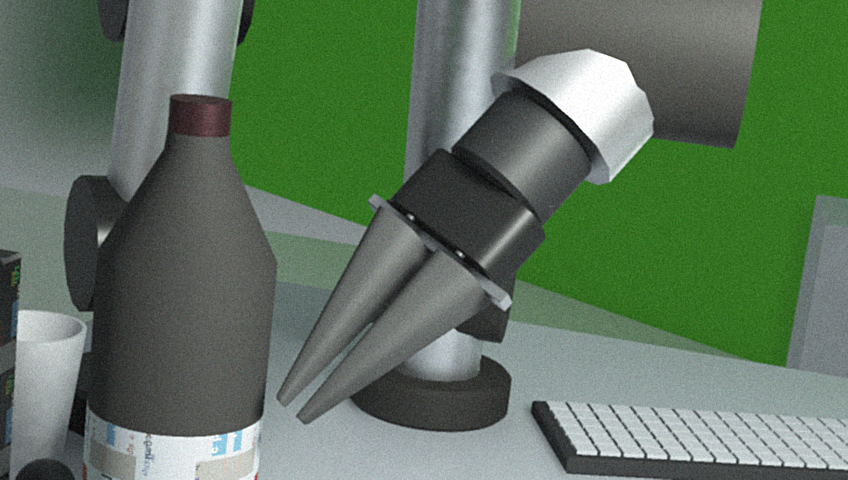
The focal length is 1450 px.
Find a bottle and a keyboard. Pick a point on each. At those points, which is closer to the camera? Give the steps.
Bottle: pixel (182, 316), depth ~ 67.5 cm
Keyboard: pixel (691, 443), depth ~ 116.9 cm
Depths: 67.5 < 116.9
Closer to the camera: bottle
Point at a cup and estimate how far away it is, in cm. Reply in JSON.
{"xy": [44, 383], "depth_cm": 99.7}
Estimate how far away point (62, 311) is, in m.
4.289
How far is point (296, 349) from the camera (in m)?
1.343
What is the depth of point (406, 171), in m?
1.162
